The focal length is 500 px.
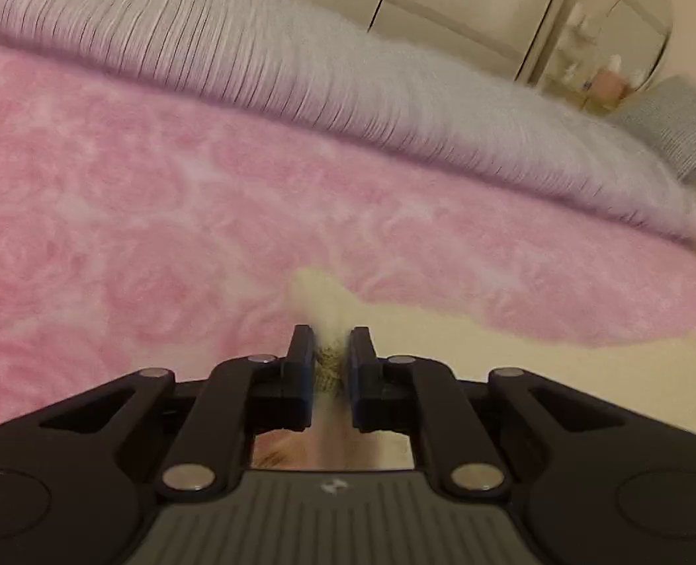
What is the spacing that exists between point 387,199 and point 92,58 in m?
0.446

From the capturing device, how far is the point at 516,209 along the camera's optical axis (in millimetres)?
787

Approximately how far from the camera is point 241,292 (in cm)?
34.8

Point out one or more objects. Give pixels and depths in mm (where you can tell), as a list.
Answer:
- pink rose-pattern blanket (12,205): 303 mm
- cream knit garment (574,377)

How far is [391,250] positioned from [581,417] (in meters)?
0.418

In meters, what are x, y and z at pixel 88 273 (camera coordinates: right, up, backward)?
(-0.170, 0.001, -0.292)

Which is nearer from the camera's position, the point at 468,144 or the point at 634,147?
the point at 468,144

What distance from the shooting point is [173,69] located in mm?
595

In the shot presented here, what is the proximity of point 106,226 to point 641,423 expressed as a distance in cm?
36.1

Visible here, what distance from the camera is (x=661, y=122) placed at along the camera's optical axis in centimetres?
120.4

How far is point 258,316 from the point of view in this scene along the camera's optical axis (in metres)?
0.336

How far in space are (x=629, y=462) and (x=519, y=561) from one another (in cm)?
2.6

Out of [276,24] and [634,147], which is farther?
[634,147]

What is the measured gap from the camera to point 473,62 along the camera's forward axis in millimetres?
2163

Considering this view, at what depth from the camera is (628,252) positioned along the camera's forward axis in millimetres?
872

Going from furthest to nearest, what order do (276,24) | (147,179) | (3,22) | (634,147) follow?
(634,147) → (276,24) → (3,22) → (147,179)

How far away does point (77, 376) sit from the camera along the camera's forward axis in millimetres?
227

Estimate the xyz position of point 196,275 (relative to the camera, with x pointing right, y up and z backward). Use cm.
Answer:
(-10.8, 0.3, -34.2)
